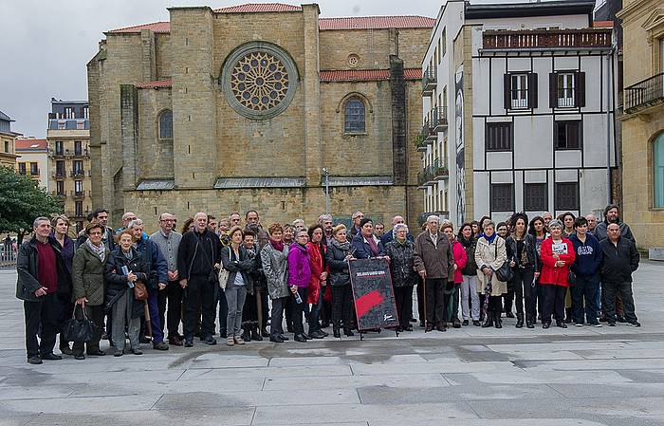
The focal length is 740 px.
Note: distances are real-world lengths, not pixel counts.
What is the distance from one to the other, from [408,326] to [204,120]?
3489cm

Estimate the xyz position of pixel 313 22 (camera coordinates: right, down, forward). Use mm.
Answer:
(-1148, -11829, 45656)

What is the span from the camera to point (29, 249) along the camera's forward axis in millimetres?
9516

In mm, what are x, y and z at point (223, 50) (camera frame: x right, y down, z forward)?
(-6821, -10187, 46219)

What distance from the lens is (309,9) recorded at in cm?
4569

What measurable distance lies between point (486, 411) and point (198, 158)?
129ft

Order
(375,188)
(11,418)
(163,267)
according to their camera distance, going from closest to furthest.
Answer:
(11,418), (163,267), (375,188)

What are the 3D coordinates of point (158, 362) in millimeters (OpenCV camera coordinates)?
(-2198, 1903, 9344)

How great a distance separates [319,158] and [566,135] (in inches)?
715

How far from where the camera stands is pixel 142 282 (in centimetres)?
1016

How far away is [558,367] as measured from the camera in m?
8.52

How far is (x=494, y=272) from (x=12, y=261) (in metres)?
35.9

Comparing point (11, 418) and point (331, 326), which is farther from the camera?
point (331, 326)

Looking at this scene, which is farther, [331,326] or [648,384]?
[331,326]

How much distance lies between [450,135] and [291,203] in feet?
45.4

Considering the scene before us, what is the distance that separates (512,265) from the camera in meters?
11.6

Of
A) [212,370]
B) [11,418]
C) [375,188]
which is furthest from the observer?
[375,188]

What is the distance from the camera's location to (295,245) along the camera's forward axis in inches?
430

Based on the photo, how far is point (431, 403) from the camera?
6922 mm

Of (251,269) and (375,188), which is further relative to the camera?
(375,188)

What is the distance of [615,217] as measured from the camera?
12.3 meters

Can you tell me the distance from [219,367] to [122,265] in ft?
7.02

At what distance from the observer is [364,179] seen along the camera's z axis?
45406mm
